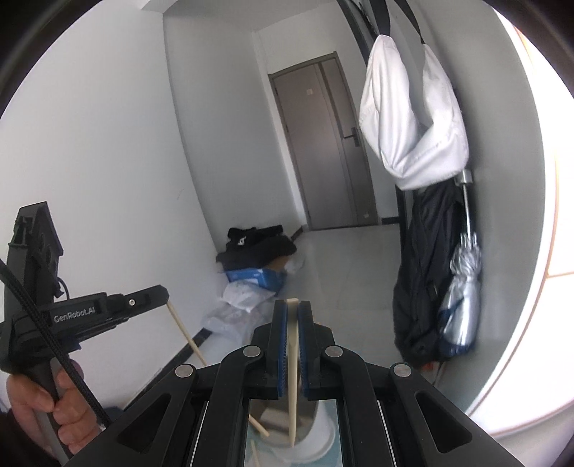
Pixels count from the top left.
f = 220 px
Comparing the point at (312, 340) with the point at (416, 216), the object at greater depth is the point at (416, 216).
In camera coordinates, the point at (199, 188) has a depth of 1.31 m.
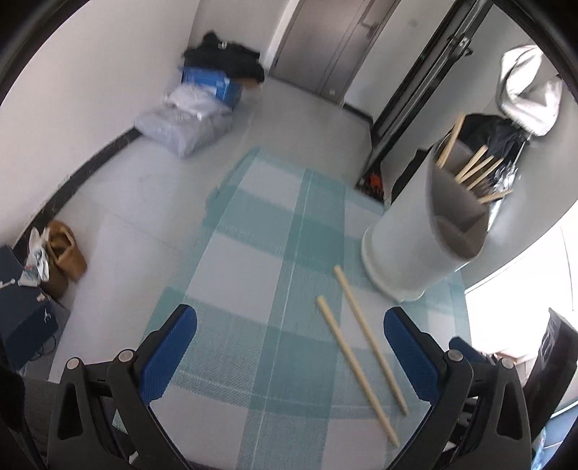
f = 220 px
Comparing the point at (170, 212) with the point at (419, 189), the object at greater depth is the point at (170, 212).
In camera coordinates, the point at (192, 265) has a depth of 0.18 m.
